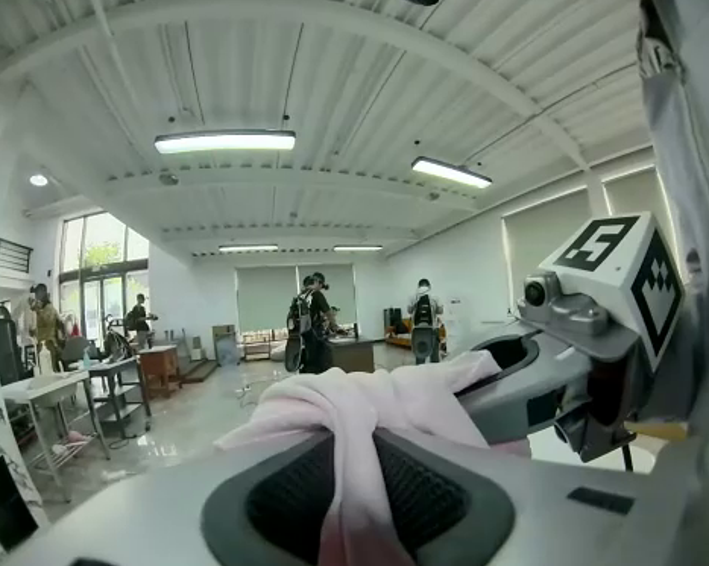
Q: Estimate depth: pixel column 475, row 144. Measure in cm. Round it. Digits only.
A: 239
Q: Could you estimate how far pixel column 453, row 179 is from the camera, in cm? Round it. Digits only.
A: 322
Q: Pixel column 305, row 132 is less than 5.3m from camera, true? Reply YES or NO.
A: YES
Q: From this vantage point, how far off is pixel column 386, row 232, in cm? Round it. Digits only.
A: 490
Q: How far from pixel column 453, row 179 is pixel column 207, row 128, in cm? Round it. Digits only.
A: 316
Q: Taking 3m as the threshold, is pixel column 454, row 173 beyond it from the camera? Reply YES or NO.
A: NO
